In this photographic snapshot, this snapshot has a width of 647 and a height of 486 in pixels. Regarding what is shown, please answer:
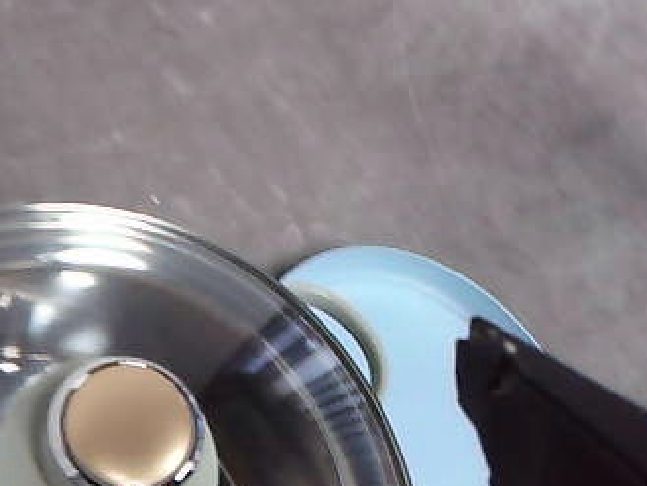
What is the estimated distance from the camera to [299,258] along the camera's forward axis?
22.93 inches

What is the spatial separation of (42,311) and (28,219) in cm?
3.9

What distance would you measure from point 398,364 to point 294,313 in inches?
7.05

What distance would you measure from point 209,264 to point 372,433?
0.316 ft

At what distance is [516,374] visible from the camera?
0.116 meters

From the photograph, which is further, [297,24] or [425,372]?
[297,24]

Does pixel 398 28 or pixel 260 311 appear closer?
pixel 260 311

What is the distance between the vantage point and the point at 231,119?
634 mm

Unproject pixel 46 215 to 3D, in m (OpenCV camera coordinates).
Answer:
(-0.116, -0.011, 0.364)

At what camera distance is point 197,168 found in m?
0.593

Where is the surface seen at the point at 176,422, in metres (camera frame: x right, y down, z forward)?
(-0.044, 0.054, 0.270)

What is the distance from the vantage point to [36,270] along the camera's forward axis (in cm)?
35.8

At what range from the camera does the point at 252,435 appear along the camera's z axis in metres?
0.386

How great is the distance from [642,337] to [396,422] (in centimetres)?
22.4

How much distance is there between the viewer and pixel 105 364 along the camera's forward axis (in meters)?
0.271

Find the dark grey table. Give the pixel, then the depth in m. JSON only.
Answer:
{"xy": [166, 14], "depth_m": 0.676}

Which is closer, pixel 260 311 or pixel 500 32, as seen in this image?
pixel 260 311

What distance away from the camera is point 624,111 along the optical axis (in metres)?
0.826
